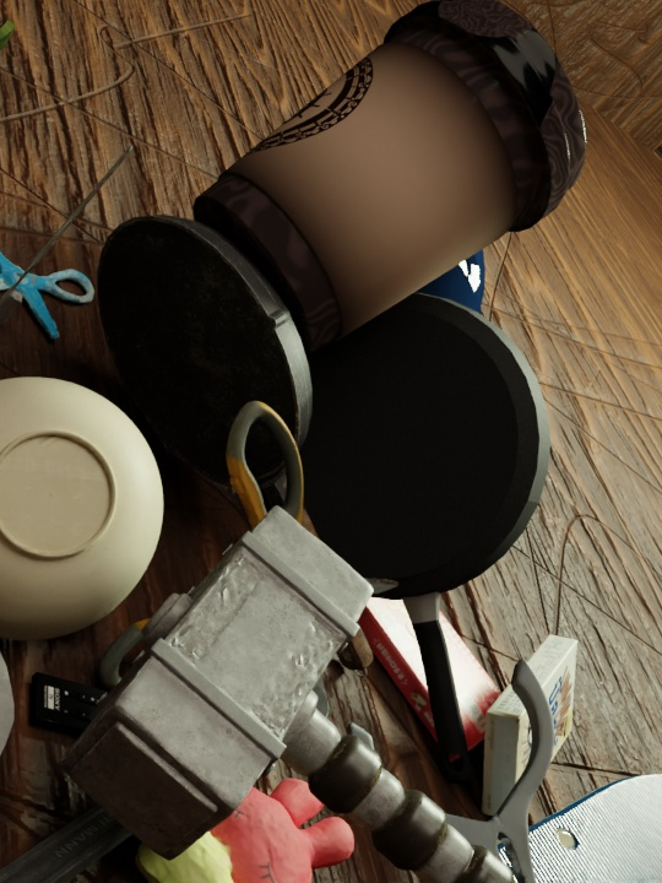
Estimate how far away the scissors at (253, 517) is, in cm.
69.7
